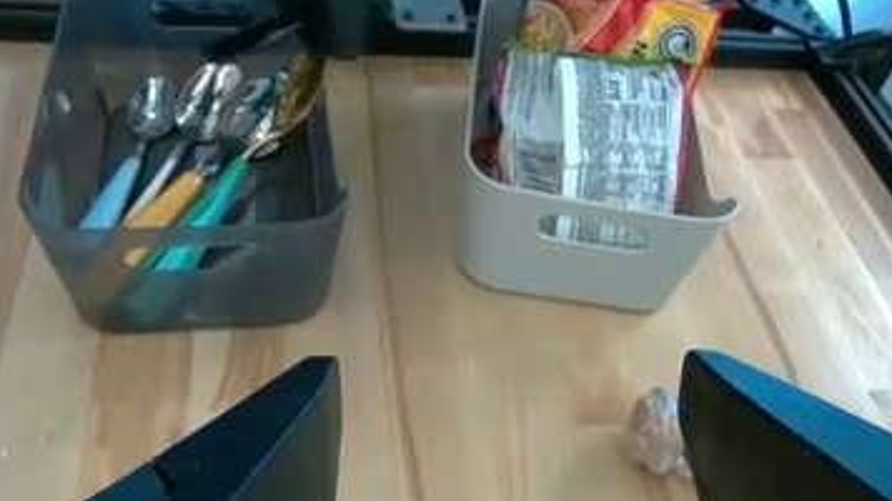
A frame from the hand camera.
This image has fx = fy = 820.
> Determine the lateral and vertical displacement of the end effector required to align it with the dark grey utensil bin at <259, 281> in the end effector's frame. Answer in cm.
Left 10.0 centimetres; down 8.7 centimetres
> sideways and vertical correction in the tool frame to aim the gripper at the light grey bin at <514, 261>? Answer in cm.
Right 2.2 centimetres; down 9.4 centimetres
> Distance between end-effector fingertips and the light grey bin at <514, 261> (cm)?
About 31.6 centimetres
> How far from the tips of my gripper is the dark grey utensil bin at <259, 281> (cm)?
About 28.7 centimetres
